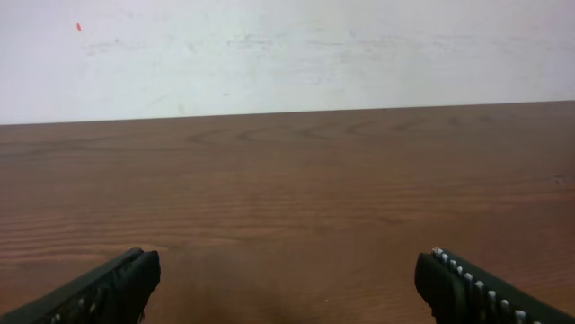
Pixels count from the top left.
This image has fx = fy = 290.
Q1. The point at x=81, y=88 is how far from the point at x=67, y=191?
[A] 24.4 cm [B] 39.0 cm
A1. [A] 24.4 cm

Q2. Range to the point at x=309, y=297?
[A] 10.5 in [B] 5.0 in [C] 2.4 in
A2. [A] 10.5 in

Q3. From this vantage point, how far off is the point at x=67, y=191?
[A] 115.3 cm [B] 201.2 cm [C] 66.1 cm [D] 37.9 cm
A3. [D] 37.9 cm

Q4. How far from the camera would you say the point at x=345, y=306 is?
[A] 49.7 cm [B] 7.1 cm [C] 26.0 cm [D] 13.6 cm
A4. [C] 26.0 cm

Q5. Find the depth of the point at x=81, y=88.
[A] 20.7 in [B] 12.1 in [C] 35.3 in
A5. [A] 20.7 in

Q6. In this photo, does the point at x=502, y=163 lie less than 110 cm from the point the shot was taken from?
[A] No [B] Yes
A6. [B] Yes

